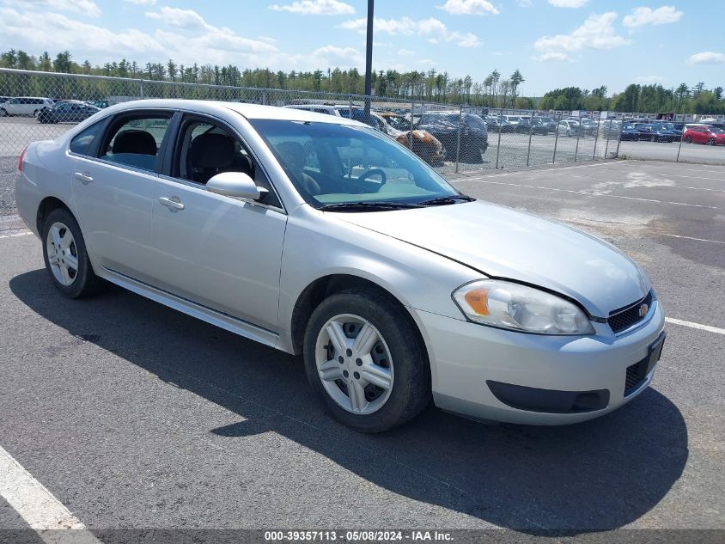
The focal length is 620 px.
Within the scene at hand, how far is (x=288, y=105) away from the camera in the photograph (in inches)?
533

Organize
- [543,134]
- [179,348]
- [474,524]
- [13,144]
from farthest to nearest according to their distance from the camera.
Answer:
[543,134] > [13,144] > [179,348] > [474,524]

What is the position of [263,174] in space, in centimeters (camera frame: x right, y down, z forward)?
(-56, -56, 350)

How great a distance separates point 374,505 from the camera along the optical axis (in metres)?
2.54

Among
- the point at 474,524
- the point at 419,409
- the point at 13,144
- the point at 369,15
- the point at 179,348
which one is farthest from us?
the point at 369,15

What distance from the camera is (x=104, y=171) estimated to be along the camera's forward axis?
172 inches

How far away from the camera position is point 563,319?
8.87 feet

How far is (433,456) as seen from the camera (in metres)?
2.93

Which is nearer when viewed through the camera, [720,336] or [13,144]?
[720,336]

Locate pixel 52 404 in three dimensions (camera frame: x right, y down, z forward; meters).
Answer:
(-1.64, 0.70, 3.26)

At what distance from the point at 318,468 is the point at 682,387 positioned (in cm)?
241

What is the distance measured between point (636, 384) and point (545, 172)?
1662 cm

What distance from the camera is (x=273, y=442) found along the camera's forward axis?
9.82ft

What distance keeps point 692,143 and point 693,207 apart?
1456 inches

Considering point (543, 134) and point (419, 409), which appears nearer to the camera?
point (419, 409)

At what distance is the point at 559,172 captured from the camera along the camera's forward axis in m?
18.9

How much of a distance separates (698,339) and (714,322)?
565 millimetres

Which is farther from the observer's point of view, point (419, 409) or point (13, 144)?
point (13, 144)

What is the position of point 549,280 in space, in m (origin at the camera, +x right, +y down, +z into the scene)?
(0.85, 0.04, 2.80)

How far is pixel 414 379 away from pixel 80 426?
1.67 metres

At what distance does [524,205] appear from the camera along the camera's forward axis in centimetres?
1140

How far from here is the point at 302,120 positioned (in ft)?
13.4

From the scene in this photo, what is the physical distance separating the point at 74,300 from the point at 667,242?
24.5ft
